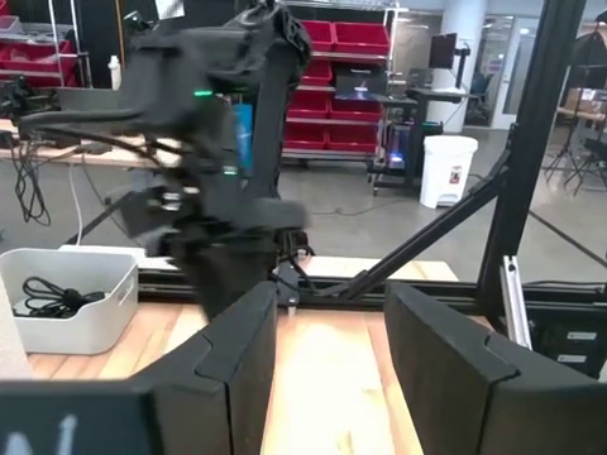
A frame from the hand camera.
**Estimate depth: the spot at <95, 209>. Use m. Digits only.**
2.963

**Between the spot at <226, 120> and the spot at <194, 110>, what's closest to the camera?**
spot at <194, 110>

**Could you work out the distance between the spot at <434, 20> and the spot at <132, 90>? Use m. Digits only.**
4.341

**Tell me which of the spot at <380, 192> and the spot at <132, 90> sits nearer to the lens.**
spot at <132, 90>

**How much distance separates the camera from the spot at <507, 388>? Use m. Digits only.**
0.057

**How far does the camera sit from the spot at <434, 20>? Use m. Digits only.**
3.958

